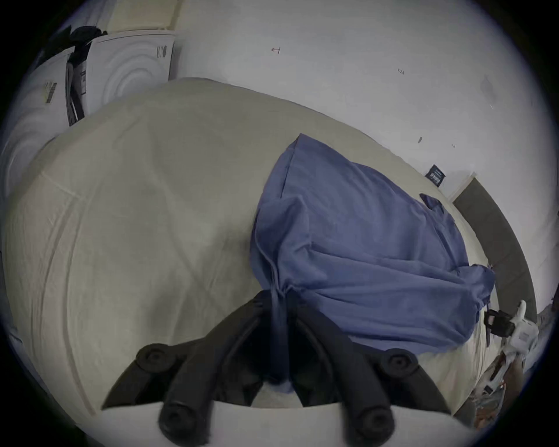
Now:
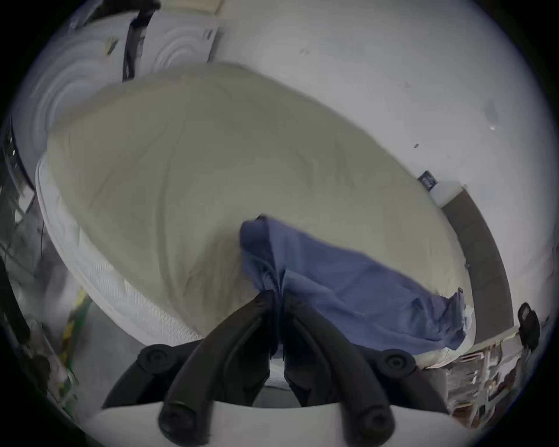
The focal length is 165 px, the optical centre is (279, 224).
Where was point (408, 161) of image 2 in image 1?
[413, 159]
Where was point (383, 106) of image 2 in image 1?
[380, 96]
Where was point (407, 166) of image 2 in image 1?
[413, 163]
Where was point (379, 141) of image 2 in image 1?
[380, 139]
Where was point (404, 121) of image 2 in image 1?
[406, 111]
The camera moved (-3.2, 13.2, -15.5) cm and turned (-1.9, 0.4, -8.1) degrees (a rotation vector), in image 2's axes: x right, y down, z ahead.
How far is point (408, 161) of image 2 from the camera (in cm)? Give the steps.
In image 1: (413, 159)
Lens distortion: too large to triangulate
Depth by eye ≈ 92.7 cm
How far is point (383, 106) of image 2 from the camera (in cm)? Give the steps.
In image 1: (380, 96)
Lens distortion: too large to triangulate
Depth by eye ≈ 73.8 cm
